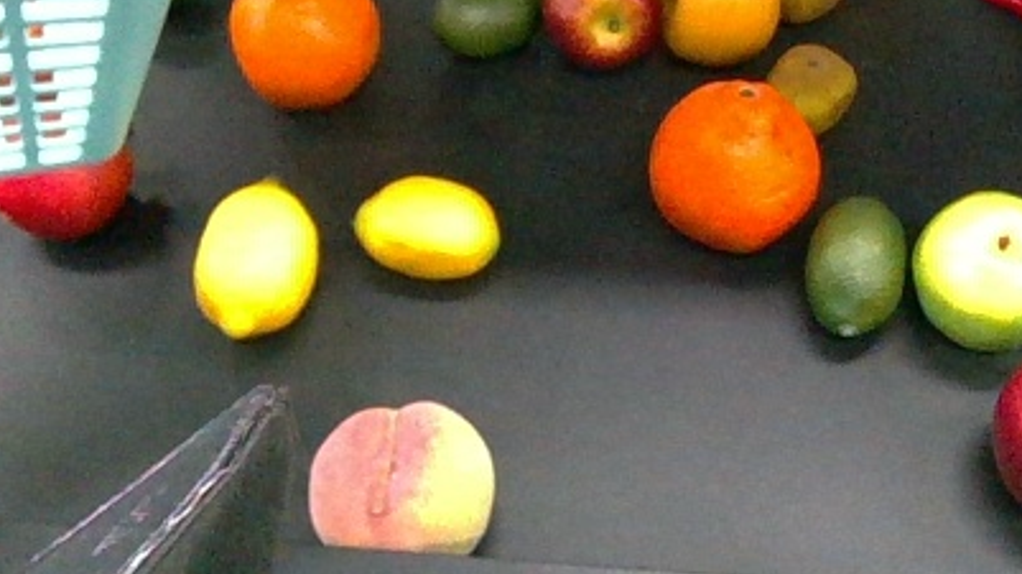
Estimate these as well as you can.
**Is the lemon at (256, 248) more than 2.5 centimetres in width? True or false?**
True

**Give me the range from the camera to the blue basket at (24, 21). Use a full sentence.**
Seen from the camera, the blue basket at (24, 21) lies at a depth of 31.8 centimetres.

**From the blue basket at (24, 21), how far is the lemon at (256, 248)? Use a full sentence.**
Measured in 3D, the distance from the blue basket at (24, 21) to the lemon at (256, 248) is 23.2 centimetres.

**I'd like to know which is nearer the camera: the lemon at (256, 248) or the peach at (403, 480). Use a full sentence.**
Weighing the lemon at (256, 248) against the peach at (403, 480) for camera distance, the nearer is the peach.

